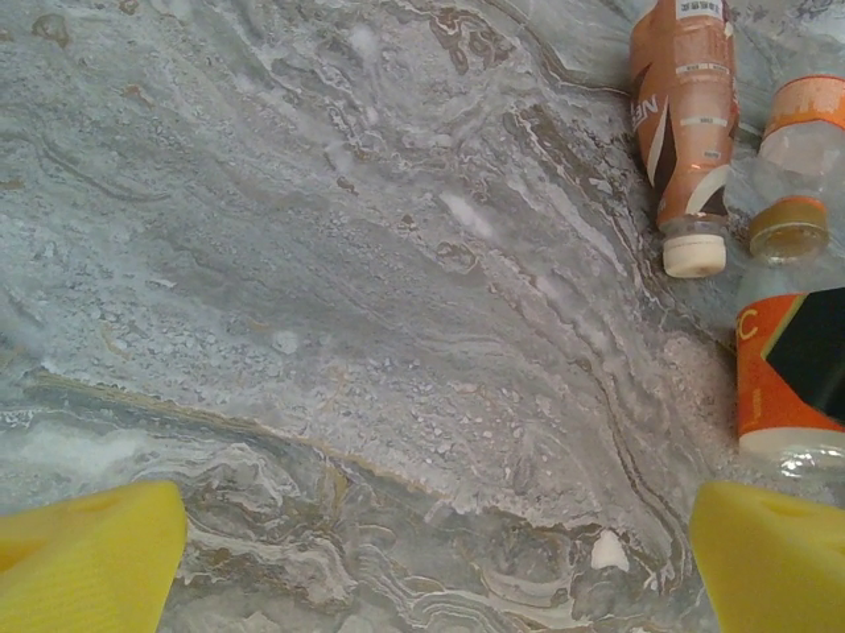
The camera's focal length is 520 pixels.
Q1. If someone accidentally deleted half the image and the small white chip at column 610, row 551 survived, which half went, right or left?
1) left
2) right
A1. 1

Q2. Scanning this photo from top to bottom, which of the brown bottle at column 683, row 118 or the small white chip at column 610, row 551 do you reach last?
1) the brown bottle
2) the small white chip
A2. 2

